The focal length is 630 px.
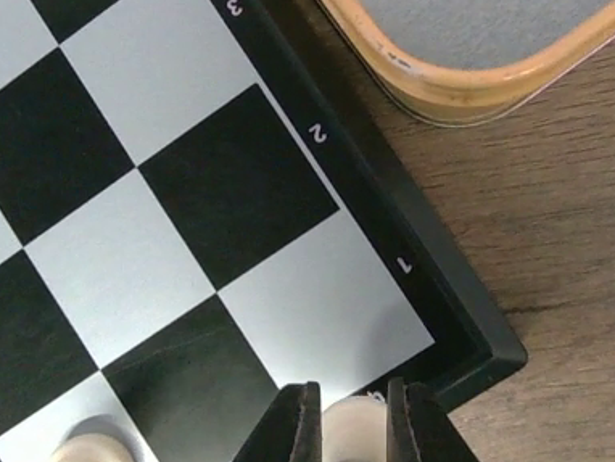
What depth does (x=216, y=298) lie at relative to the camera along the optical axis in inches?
5.29

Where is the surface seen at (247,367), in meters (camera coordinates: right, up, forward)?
(-0.012, -0.029, 0.134)

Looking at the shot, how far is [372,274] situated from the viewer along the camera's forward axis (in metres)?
0.128

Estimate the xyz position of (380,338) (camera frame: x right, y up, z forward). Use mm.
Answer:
(15, -22, 129)

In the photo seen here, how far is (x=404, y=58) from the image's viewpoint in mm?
83

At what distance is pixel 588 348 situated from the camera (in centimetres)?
13.7

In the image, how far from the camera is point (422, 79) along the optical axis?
0.277 feet

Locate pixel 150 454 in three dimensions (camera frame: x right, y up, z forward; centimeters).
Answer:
(-3.4, -4.8, 14.0)

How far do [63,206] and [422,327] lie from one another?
0.265 ft

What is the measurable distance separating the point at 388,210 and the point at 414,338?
0.087 ft

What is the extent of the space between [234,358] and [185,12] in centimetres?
7.3

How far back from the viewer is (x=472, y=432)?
0.144 m

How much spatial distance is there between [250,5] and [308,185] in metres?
0.039

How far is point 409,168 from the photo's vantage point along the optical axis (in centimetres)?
14.1

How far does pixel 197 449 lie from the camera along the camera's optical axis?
0.452ft

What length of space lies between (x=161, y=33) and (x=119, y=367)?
0.237 feet

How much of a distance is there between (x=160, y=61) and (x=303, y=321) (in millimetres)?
62

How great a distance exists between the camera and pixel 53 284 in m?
0.140
